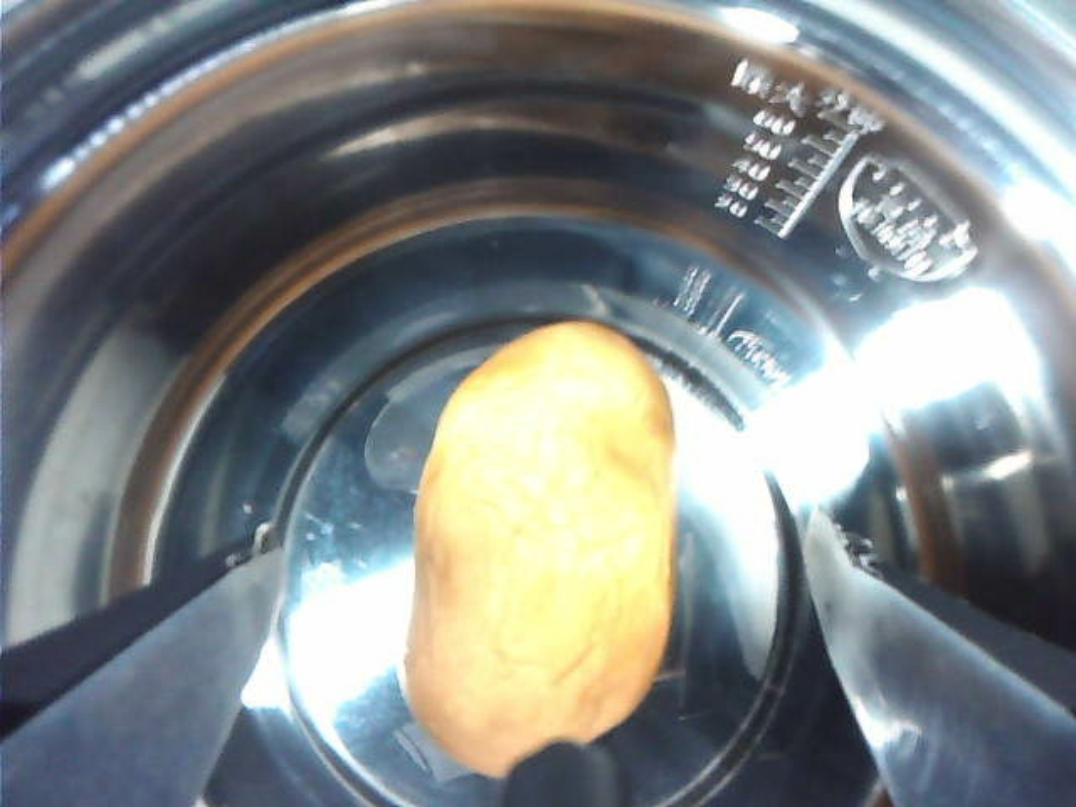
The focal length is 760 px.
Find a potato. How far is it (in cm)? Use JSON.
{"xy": [547, 505], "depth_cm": 12.8}
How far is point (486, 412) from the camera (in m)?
0.138
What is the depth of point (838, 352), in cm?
17.7
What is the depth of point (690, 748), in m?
0.186
